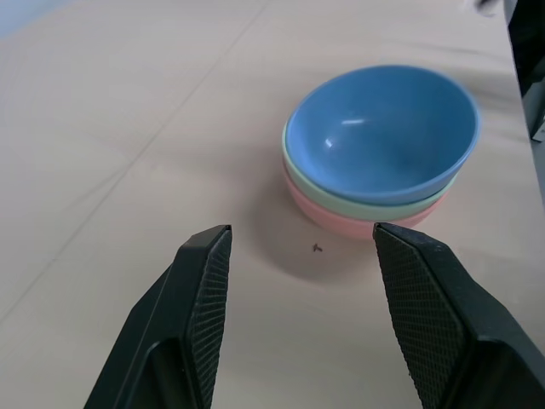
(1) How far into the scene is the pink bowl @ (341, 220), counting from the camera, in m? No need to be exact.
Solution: 0.24 m
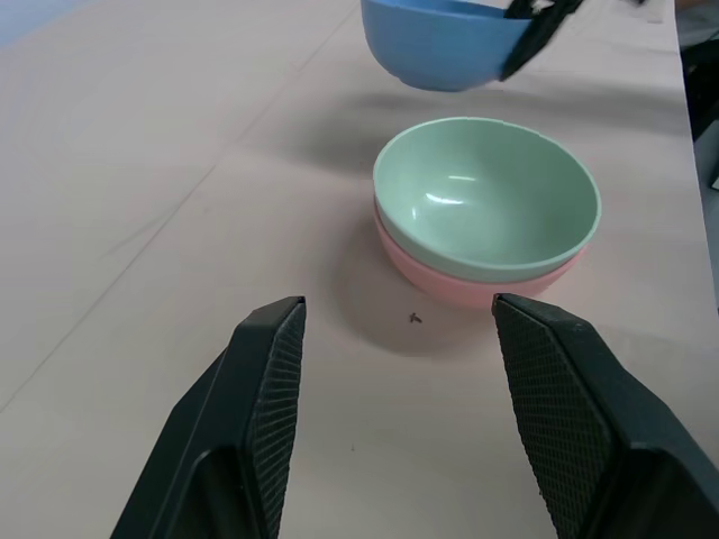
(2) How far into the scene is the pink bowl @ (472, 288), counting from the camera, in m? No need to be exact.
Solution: 0.24 m
